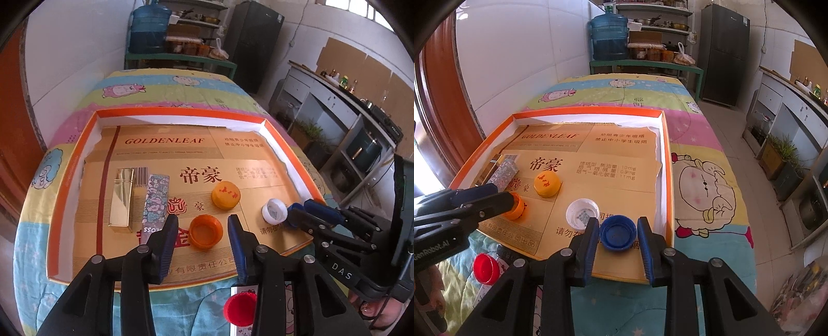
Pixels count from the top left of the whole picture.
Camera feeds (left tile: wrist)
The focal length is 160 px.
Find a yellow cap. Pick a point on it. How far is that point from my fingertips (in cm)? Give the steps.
Where the fingertips would meet: at (203, 218), depth ≈ 13.1 cm
Yellow cap: at (226, 194), depth ≈ 16.1 cm
Forward = object depth − fingertip depth = 16.1 − 13.1 = 3.0 cm
Right of the fingertips ≈ 2.3 cm
Down from the fingertips ≈ -1.7 cm
Straight-line distance = √(forward² + right² + down²) = √(3.0² + 2.3² + (-1.7)²) = 4.1 cm
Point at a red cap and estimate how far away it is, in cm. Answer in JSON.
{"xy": [238, 308], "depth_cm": 8.7}
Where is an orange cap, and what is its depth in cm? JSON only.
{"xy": [205, 230], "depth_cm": 14.0}
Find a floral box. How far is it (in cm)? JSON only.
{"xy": [155, 200], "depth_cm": 13.1}
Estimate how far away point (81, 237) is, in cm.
10.9
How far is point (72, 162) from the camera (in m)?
0.128
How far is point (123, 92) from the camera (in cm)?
31.3
